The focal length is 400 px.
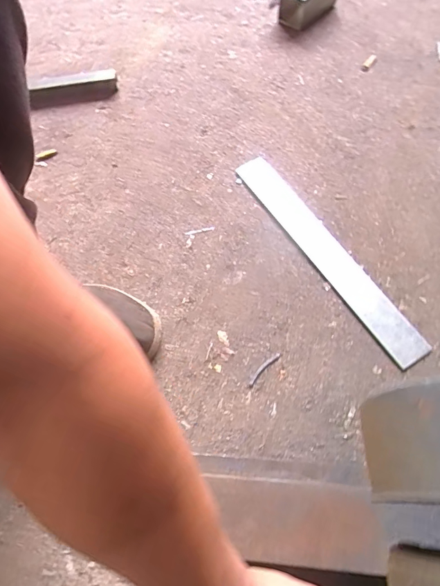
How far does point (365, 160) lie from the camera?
2.229 feet

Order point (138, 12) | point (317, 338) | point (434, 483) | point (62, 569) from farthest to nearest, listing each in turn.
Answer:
1. point (138, 12)
2. point (317, 338)
3. point (62, 569)
4. point (434, 483)

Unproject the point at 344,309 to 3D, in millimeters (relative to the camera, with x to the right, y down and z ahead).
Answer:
(170, 23, 548)

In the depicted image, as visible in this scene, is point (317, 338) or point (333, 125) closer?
point (317, 338)

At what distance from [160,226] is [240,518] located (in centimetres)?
41.8

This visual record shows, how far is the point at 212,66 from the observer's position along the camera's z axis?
2.670 ft

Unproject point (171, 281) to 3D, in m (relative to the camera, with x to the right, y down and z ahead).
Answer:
(-0.070, -0.016, 0.578)

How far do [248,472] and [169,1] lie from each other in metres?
1.016

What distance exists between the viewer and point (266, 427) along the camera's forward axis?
1.577 ft

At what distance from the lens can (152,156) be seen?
69.3cm

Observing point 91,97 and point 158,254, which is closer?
point 158,254

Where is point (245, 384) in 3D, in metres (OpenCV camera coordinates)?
(0.033, 0.116, 0.505)

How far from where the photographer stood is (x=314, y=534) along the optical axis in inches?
14.76

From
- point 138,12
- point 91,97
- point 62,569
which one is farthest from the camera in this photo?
point 138,12

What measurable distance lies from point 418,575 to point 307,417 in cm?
32.6

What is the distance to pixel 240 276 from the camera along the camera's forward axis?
22.80 inches

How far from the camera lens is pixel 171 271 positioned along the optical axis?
0.585 m

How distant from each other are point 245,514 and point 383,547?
0.417 feet

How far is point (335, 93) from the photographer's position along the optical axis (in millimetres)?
765

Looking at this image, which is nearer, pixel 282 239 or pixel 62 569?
pixel 62 569

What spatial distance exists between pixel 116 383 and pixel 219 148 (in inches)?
23.38

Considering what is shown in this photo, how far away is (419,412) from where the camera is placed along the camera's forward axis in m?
0.177

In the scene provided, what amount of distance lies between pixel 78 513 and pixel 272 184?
21.93 inches
